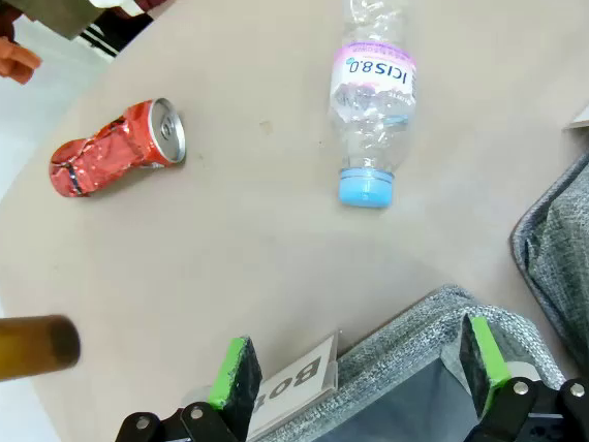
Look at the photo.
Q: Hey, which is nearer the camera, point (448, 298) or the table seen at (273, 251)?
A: The nearer one is point (448, 298).
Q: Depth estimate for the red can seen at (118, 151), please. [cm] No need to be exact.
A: Depth: 26 centimetres.
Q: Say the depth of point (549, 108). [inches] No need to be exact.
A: Close to 9 inches.
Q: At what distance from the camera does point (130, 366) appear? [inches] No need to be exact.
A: Somewhere near 11 inches.
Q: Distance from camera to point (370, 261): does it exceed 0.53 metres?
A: no
